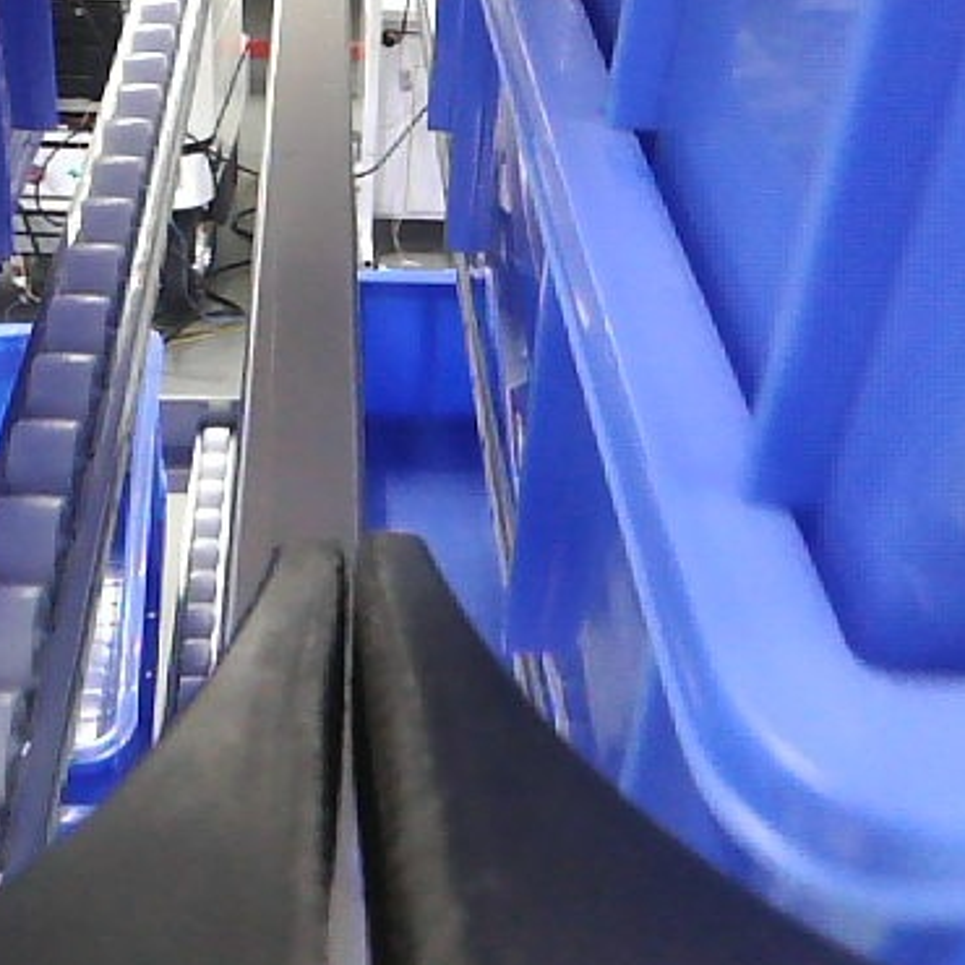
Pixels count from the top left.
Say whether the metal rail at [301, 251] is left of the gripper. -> Yes.
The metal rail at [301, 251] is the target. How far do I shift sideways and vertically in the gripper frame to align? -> 1.3cm to the left; 9.2cm down.
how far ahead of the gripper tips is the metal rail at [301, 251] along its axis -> 38.6cm.
